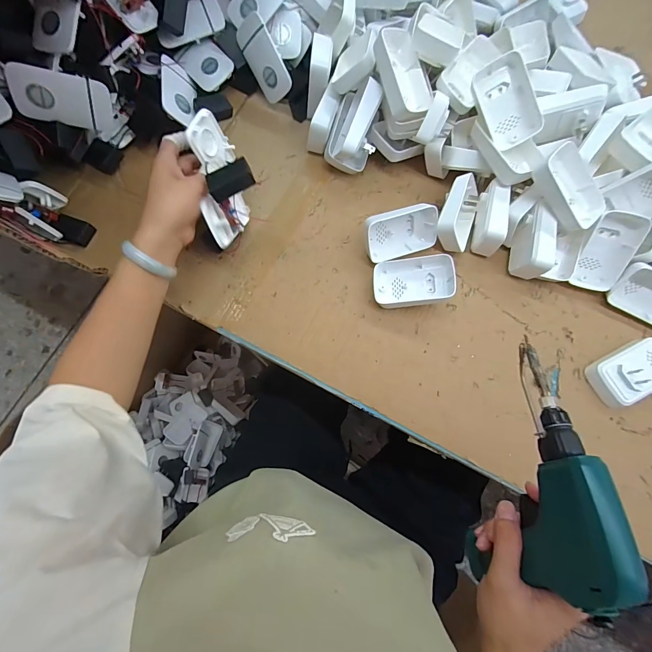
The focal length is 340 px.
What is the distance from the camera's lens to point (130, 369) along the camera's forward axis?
37.4 cm

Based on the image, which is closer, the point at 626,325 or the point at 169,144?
the point at 169,144

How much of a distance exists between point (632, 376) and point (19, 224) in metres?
0.726

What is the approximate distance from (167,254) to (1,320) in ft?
4.311

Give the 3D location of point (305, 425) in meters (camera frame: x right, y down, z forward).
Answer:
(-0.036, 0.178, 0.605)

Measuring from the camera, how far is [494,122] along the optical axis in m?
0.431

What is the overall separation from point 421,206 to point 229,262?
0.261 meters

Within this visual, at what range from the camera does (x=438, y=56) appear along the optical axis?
41.8 cm

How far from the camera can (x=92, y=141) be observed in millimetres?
477

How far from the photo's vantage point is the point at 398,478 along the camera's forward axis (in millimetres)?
524

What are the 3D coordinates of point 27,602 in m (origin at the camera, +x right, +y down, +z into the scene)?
(-0.147, 0.136, 0.168)

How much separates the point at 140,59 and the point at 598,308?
2.371 feet

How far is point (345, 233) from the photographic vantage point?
47.5 cm

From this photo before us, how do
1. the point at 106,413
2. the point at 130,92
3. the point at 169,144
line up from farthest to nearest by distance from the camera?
1. the point at 130,92
2. the point at 169,144
3. the point at 106,413

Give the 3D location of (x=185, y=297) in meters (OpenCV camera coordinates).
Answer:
(-0.184, -0.038, 0.445)

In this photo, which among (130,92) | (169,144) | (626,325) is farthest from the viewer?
(130,92)

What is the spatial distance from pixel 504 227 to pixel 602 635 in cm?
131.7

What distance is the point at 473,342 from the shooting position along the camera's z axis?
0.438 metres

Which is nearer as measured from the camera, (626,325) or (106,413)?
(106,413)

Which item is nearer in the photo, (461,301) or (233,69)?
(461,301)

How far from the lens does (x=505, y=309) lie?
449 millimetres

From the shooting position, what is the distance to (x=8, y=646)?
0.494ft

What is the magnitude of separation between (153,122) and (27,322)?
3.831 feet
